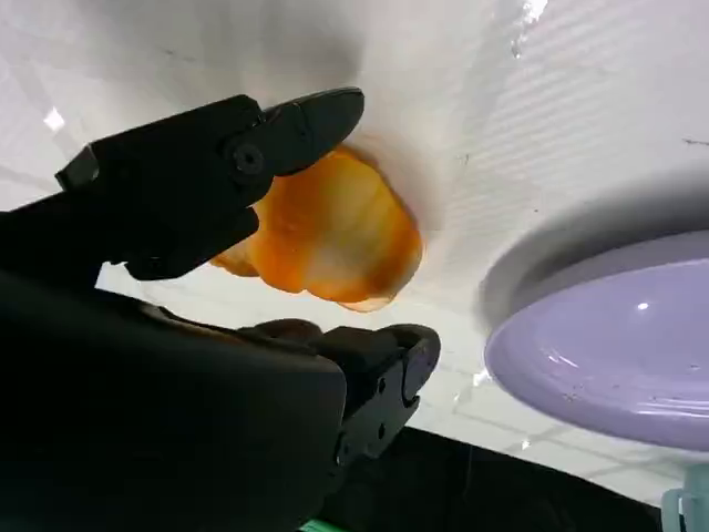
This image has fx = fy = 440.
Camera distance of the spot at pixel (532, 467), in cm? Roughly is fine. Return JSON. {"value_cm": 78}
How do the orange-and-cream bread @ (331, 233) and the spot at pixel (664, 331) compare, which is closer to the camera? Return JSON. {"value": "orange-and-cream bread @ (331, 233)"}
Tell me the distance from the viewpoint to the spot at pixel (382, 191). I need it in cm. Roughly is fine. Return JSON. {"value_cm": 17}
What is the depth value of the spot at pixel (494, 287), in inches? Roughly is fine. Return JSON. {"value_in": 8}
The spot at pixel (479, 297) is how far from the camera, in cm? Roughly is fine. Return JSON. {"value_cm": 22}
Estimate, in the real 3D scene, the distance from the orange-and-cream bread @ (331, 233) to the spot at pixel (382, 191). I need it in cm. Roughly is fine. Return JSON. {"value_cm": 3}
